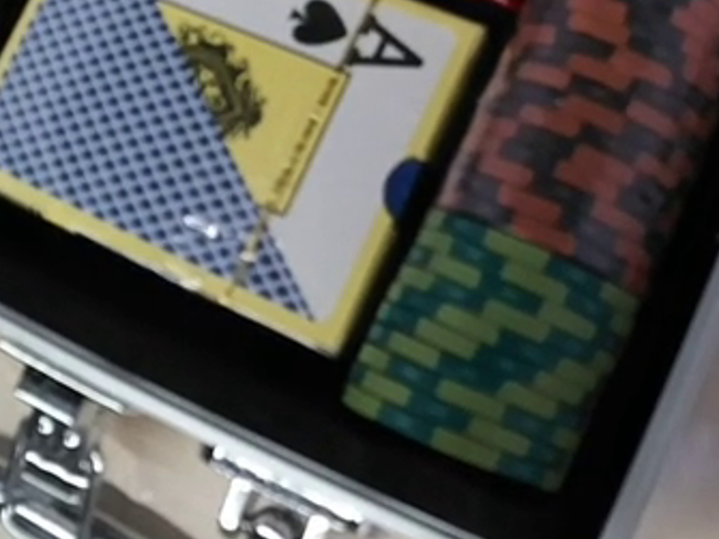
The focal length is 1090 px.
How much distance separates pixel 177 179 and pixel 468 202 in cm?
5.9

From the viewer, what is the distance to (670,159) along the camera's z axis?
168mm

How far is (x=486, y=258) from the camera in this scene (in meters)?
0.17

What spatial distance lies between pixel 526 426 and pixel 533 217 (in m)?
0.03

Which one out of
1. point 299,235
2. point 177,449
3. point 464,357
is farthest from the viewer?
point 177,449

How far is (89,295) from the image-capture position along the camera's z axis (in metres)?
0.20

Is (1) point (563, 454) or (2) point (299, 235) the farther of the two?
(2) point (299, 235)

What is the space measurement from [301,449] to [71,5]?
100 mm

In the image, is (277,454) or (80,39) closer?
(277,454)

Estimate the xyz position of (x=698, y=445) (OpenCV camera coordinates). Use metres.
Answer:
(0.063, 0.033, 0.196)

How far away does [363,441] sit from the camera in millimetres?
177

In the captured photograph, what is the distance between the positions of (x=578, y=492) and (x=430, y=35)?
8.4cm

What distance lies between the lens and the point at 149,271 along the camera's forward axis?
0.656 ft

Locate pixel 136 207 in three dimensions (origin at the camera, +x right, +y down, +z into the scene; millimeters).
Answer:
(-41, -11, 202)

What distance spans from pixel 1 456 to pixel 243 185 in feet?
0.27

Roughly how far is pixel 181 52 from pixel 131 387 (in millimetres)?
63

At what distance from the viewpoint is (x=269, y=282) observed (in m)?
0.19

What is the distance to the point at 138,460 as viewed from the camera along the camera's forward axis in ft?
0.72

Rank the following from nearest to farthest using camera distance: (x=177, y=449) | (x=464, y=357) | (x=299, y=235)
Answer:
(x=464, y=357) → (x=299, y=235) → (x=177, y=449)

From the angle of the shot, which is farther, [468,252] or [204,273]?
[204,273]

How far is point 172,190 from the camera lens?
201mm

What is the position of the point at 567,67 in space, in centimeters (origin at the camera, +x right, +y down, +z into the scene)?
(3.3, -3.2, 16.8)

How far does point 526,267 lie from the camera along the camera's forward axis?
6.49 inches
